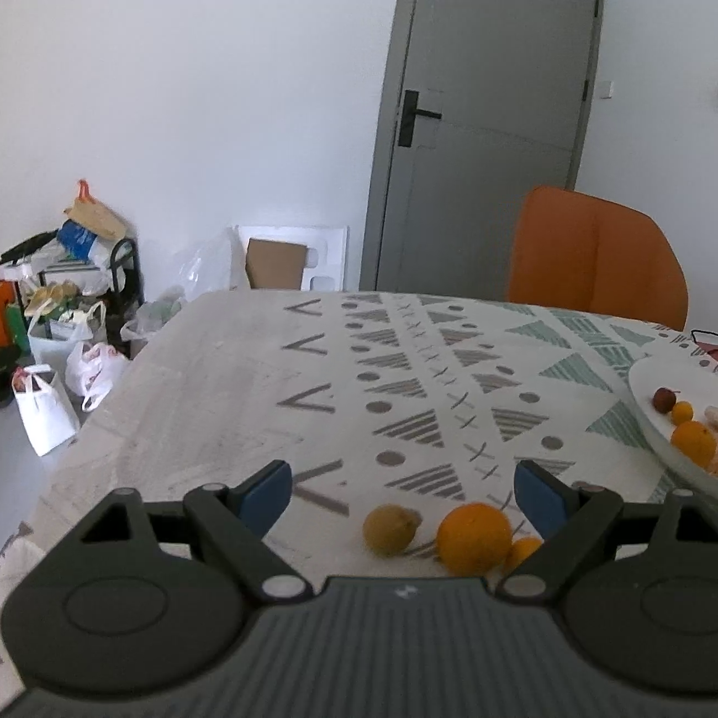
A robot must reject the incorrect claim about distance to the camera. Which does it reject: the brown fruit at (665,397) is nearer or the yellowish-brown fruit at (389,527) is nearer? the brown fruit is nearer
If the two were slid sideways, each keeping its distance from the camera, until they overlapped in the picture, which of the yellowish-brown fruit at (389,527) or the brown fruit at (665,397) would be partly hidden? the brown fruit
If things can only be pushed rightward in the camera's view, which of the orange at (475,532) or the brown fruit at (665,397) should be pushed to widen the gap between them? the brown fruit
In the camera's image, would moving the orange at (475,532) straight to the left head it toward the brown fruit at (665,397)? no
